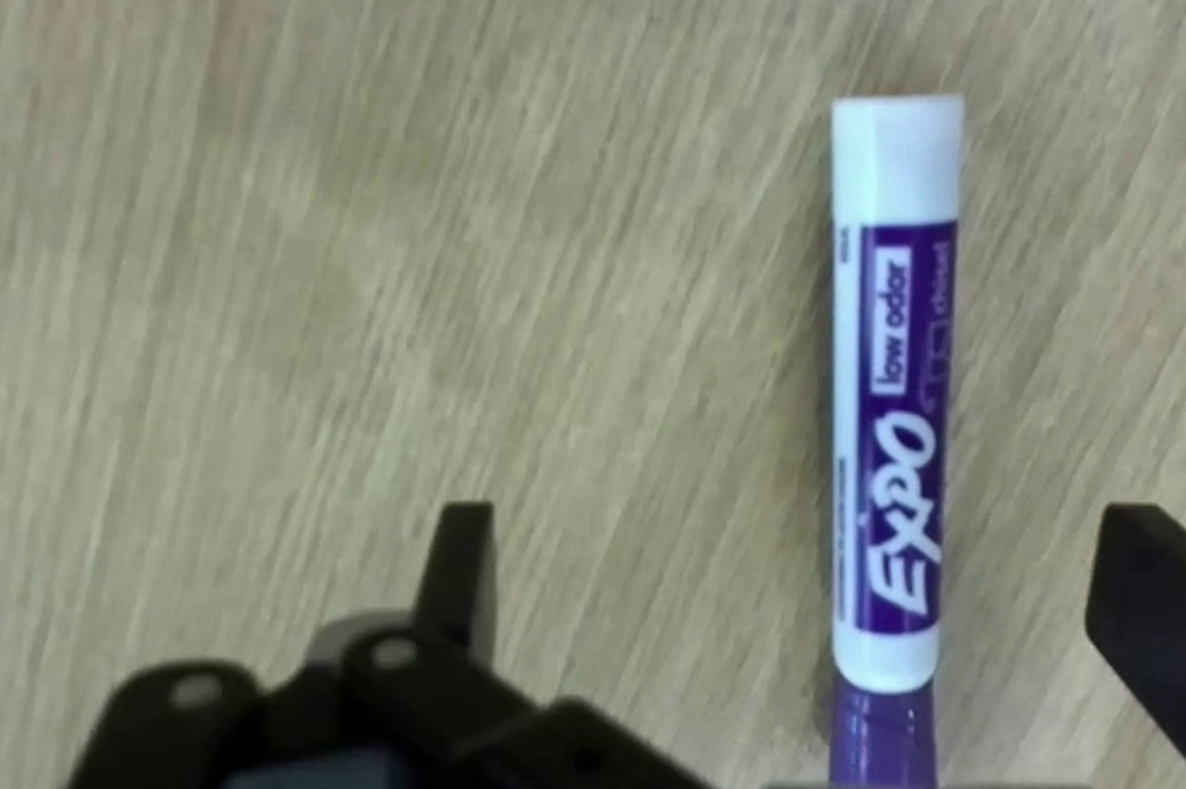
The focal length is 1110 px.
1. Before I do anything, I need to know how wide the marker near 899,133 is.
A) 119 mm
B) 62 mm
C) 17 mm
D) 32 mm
C
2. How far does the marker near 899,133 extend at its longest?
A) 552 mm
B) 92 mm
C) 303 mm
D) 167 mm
B
